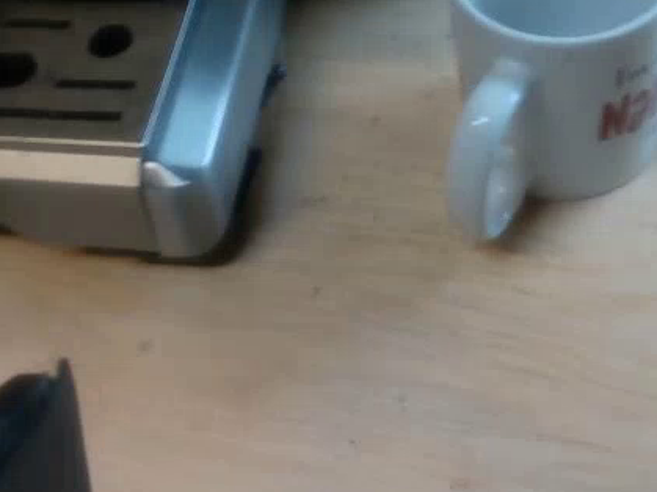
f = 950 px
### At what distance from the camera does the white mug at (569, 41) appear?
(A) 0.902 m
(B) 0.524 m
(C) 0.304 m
C

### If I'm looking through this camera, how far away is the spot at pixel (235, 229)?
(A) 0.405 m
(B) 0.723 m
A

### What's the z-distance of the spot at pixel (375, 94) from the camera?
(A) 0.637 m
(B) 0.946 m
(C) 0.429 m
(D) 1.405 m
C

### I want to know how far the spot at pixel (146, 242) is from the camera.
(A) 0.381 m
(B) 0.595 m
A

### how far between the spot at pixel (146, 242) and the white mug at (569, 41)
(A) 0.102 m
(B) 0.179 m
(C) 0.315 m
B

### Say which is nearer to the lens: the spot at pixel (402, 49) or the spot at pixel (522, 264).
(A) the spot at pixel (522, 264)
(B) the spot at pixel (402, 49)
A

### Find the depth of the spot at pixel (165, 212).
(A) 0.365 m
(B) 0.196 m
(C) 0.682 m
A

